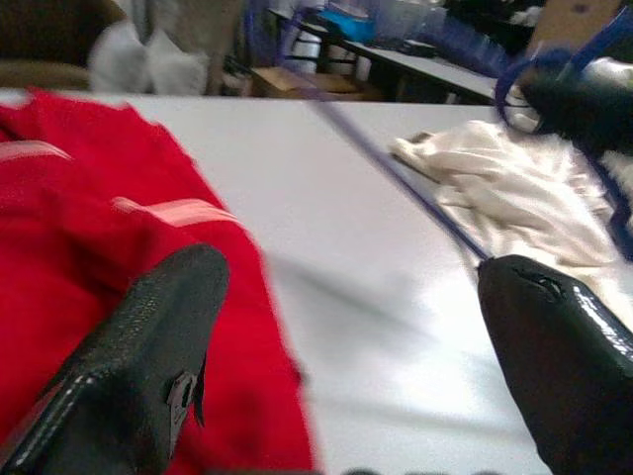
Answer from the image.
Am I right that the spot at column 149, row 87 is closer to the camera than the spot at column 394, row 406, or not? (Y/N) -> N
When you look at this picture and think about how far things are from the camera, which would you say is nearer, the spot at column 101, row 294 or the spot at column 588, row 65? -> Closer: the spot at column 588, row 65
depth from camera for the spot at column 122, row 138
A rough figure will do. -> The camera is 349 mm from the spot at column 122, row 138.
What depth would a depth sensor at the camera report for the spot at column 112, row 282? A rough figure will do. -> 214 mm or so.
